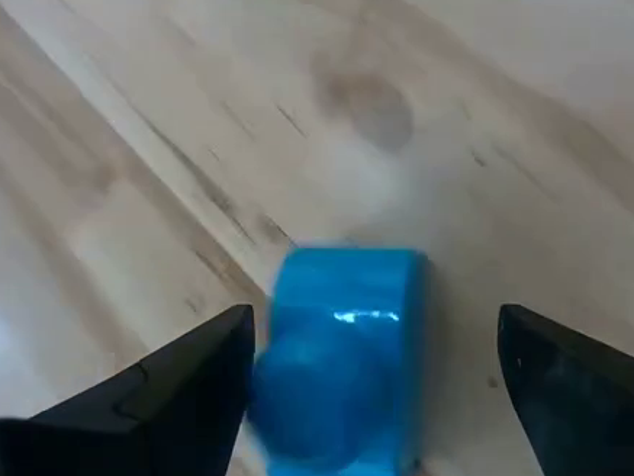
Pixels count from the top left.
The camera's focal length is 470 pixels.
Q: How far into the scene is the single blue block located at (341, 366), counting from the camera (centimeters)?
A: 9.6
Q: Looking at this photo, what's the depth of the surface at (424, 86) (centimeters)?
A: 13.9
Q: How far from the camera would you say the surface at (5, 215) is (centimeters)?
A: 19.2
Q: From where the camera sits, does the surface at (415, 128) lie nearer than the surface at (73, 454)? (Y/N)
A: N
